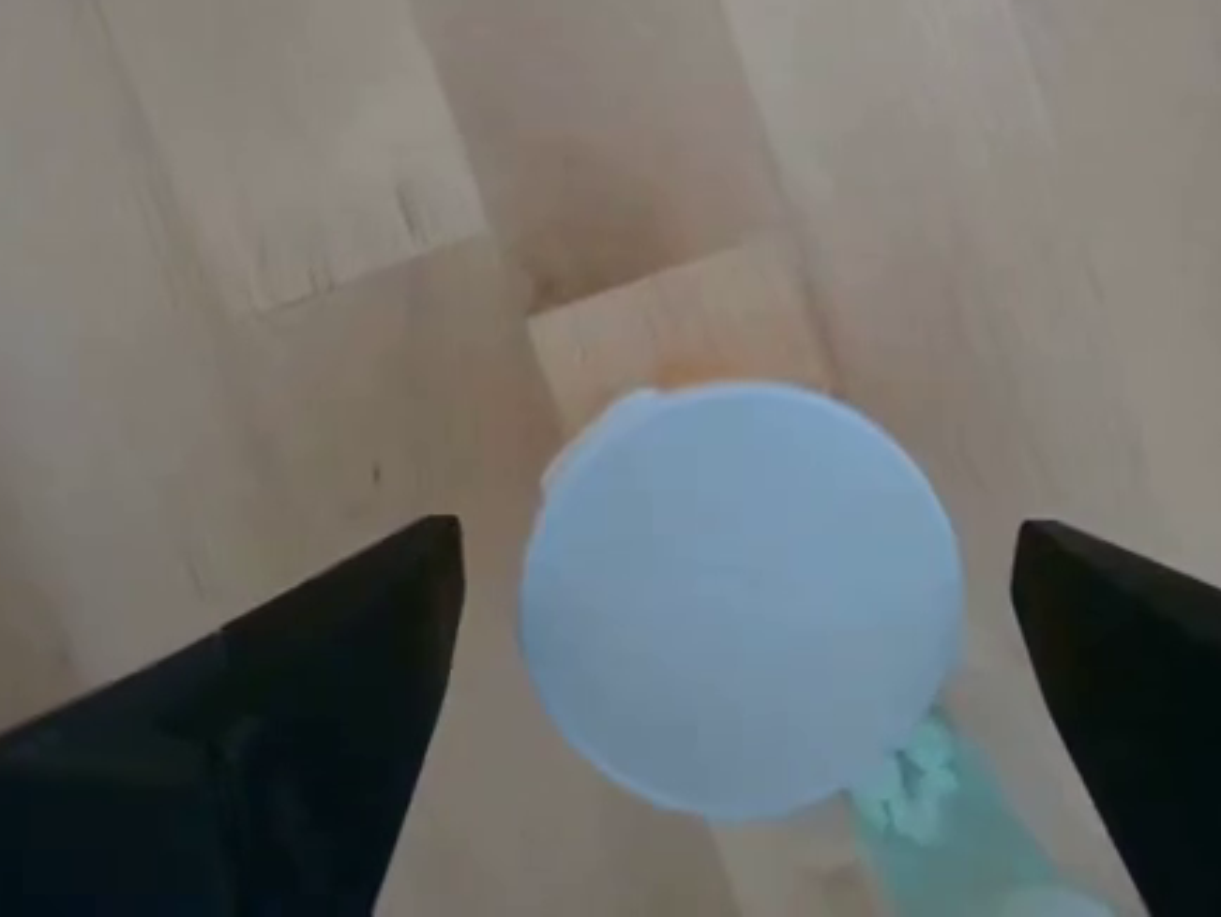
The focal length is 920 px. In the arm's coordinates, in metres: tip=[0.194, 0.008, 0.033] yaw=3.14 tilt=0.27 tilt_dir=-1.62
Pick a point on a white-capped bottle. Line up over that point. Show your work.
White-capped bottle: pixel (744, 628)
Where the gripper would land: (743, 565)
Offset right in the picture ~ -0.002 m
Offset up in the picture ~ -0.001 m
Picture right, in the arm's axes = (cos(yaw), sin(yaw)) = (cos(3.14), sin(3.14)) = (-1.000, 0.002)
Picture up, in the arm's axes = (-sin(yaw), cos(yaw)) = (-0.002, -1.000)
Move = offset right * picture right + offset up * picture up = -0.002 * (-1.000, 0.002) + (-0.001) * (-0.002, -1.000) = (0.002, 0.001) m
Goal = tip + move = (0.194, 0.008) + (0.002, 0.001) = (0.196, 0.009) m
Length of the move = sqrt(0.002**2 + 0.001**2) = 0.002 m
Lined up already (within 0.02 m)? 0.002 < 0.02, so yes
